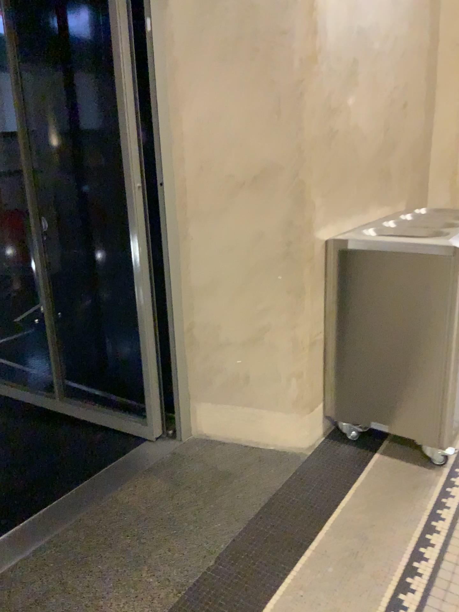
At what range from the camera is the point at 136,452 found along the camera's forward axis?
2459 millimetres

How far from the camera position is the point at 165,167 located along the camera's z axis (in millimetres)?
2242

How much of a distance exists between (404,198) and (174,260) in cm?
160

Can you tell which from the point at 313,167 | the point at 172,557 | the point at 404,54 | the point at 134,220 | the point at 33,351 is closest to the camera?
the point at 172,557

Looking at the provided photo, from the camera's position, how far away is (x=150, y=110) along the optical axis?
2189 millimetres

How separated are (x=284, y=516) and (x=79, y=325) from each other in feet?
4.90

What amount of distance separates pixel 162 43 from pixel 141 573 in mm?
2036

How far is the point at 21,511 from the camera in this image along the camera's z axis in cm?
208

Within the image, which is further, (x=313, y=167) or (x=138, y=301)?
(x=138, y=301)

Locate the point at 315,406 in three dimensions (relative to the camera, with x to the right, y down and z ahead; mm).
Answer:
(409, 503, 2391)

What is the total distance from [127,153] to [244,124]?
52 centimetres

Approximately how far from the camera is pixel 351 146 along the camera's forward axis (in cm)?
235

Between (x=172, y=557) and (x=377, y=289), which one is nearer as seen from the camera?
(x=172, y=557)

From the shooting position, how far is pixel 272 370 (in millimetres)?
2371

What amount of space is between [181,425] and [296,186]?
133 centimetres

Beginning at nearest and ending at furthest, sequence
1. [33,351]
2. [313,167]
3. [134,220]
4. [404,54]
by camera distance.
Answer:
[313,167]
[134,220]
[404,54]
[33,351]

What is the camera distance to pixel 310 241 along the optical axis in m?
2.16

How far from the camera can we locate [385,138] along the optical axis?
2.70 m

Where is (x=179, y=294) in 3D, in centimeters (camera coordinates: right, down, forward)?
(-23, -2, 239)

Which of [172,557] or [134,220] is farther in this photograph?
[134,220]

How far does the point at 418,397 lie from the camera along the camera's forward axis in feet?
7.23

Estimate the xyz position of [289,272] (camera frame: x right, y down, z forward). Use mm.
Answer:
(265, -116, 2215)

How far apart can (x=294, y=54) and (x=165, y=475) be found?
1837 mm
